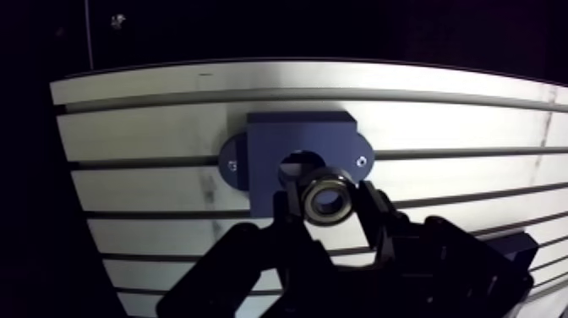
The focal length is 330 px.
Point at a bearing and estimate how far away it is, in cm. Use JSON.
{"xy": [327, 198], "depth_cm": 18.3}
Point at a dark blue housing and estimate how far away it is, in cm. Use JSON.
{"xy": [303, 144], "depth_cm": 21.9}
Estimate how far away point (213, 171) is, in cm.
25.0
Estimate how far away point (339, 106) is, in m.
0.234
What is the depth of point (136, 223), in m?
0.268
